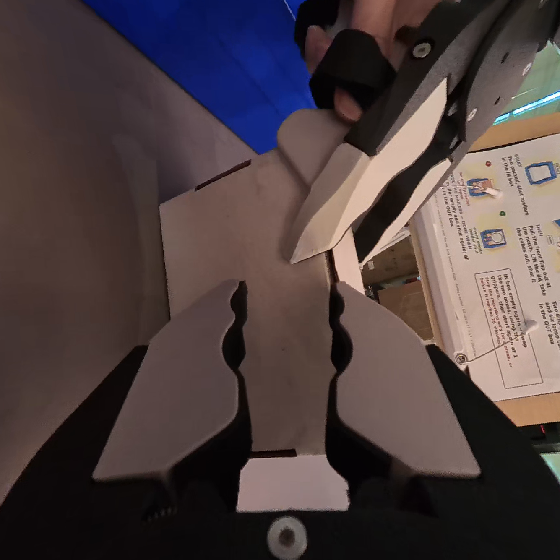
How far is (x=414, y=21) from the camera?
0.163 meters

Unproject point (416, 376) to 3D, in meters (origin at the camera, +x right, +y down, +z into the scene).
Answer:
(0.034, 0.024, 0.081)

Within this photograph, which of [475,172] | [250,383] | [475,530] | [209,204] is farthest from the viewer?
[475,172]

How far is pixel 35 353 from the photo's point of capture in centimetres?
13.8

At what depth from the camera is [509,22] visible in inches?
4.90

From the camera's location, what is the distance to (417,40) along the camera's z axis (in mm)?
122

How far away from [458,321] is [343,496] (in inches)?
8.80

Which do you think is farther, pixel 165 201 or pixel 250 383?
pixel 165 201

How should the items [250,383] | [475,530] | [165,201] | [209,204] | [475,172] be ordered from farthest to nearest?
1. [475,172]
2. [165,201]
3. [209,204]
4. [250,383]
5. [475,530]

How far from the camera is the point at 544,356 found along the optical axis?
1.123 feet

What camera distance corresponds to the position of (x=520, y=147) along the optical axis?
1.304ft

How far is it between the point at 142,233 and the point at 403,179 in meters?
0.151

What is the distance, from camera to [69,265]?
6.33 inches

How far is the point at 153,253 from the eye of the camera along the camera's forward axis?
0.679 feet

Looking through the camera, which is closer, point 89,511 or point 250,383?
point 89,511

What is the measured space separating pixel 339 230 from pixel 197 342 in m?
0.081

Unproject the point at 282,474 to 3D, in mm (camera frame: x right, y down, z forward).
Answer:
(2, 156, 258)

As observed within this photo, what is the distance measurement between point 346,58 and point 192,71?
0.535 feet

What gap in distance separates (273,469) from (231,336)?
19.9 centimetres

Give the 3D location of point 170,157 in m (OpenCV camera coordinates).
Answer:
(-0.076, -0.084, 0.244)

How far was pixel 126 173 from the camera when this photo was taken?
206mm

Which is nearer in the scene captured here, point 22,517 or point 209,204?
point 22,517

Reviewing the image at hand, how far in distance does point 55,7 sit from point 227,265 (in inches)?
6.58
